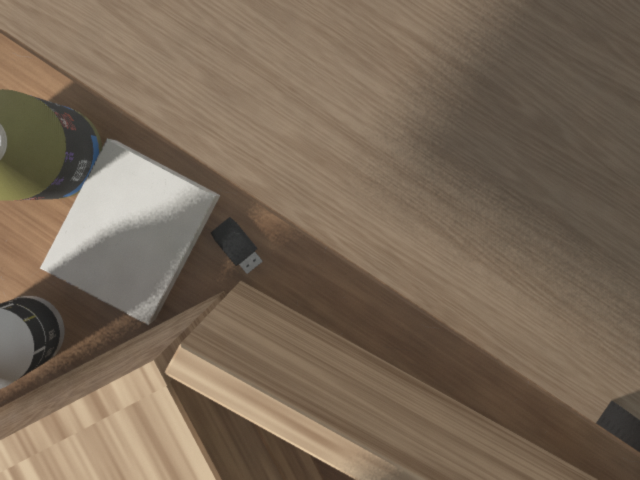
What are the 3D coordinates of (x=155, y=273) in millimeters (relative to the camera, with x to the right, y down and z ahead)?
(-111, 23, 825)

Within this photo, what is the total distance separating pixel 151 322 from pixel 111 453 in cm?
34.0

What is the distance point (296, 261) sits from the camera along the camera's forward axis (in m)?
0.860

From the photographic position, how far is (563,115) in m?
1.654

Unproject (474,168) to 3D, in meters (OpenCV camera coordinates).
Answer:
(0.209, -0.097, 1.657)

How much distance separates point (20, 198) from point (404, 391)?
0.851 ft

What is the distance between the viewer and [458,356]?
862 millimetres

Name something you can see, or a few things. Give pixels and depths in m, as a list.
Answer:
- plug [236, 245]: 0.850 m

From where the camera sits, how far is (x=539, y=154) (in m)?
1.656

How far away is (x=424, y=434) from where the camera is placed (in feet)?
2.053

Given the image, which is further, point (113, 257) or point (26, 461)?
point (113, 257)

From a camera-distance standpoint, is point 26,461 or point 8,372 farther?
point 8,372

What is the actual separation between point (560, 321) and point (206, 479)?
3.998ft

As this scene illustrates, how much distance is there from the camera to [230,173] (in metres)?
1.659

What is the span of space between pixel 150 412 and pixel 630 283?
4.128 ft

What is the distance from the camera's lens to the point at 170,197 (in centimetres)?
82.2

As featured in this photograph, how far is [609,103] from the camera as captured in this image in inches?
65.07

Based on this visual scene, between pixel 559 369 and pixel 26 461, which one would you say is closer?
pixel 26 461
